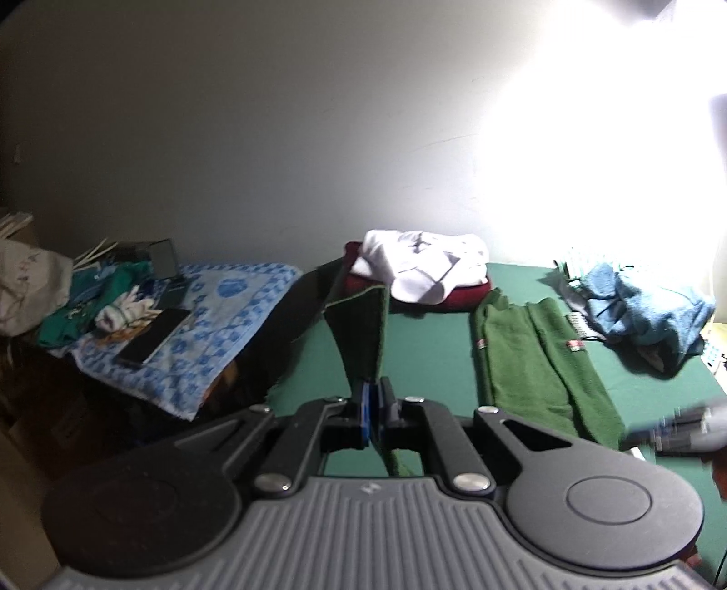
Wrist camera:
For this image, determine the depth of the white garment near [423, 268].
=> 0.600 m
Who is nearer to the camera, the spot at pixel [500, 115] or the dark phone near [155, 336]?
=> the dark phone near [155, 336]
From this vantage point, how far off is the spot at pixel [526, 233]?
=> 0.752 m
Which is closest to the camera between the spot at pixel [646, 247] and the wide counter near [436, 345]?
=> the wide counter near [436, 345]
Looking at this photo, what's the depth of the spot at pixel [403, 196]?
=> 0.743 m
